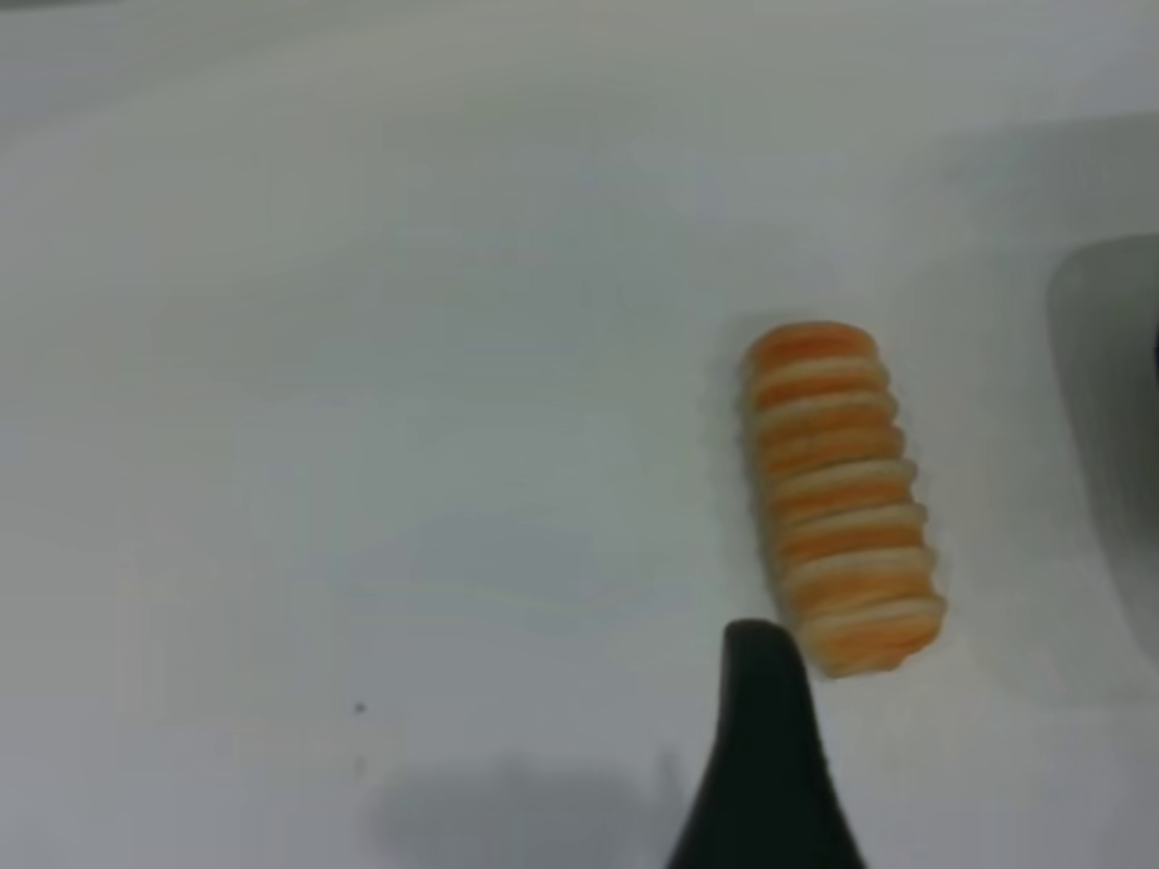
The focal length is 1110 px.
1. What's the minimum gripper opening that fits around the bread at <835, 478>? No need to be exact.
approximately 60 mm
2. Measure the bread at <835, 478> for me, longest side. No need to be exact.
approximately 147 mm
